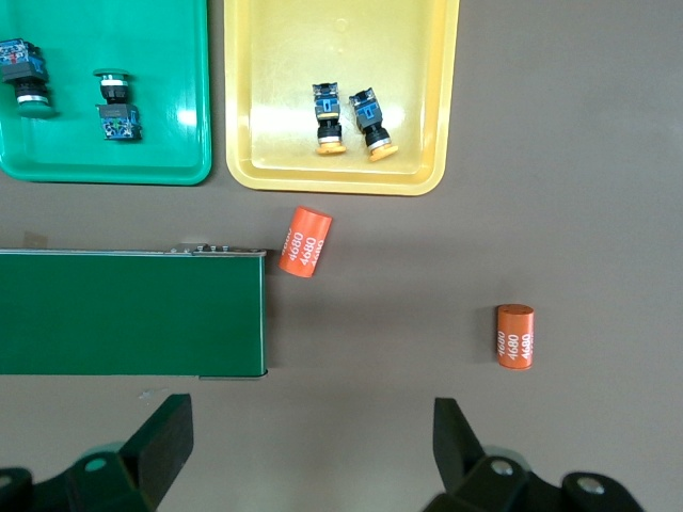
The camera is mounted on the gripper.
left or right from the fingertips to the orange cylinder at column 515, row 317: right
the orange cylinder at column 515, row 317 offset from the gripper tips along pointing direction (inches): 14.6
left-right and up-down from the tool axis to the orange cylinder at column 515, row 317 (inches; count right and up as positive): 9.5, -2.5
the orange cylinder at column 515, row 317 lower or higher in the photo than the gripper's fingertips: higher
